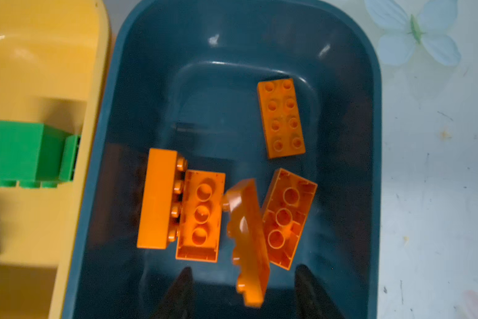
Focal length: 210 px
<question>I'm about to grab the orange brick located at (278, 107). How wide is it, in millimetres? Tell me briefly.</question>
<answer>In reality, the orange brick located at (278, 107) is 32mm wide.</answer>
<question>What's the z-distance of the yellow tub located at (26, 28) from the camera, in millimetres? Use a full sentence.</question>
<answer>The camera sees the yellow tub located at (26, 28) at a depth of 174mm.</answer>
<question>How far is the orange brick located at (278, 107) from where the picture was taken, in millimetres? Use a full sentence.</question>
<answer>The orange brick located at (278, 107) is at a depth of 179mm.</answer>
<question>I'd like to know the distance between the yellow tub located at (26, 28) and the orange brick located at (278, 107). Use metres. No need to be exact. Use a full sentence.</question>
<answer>Measured point to point, the yellow tub located at (26, 28) and the orange brick located at (278, 107) are 0.22m apart.</answer>
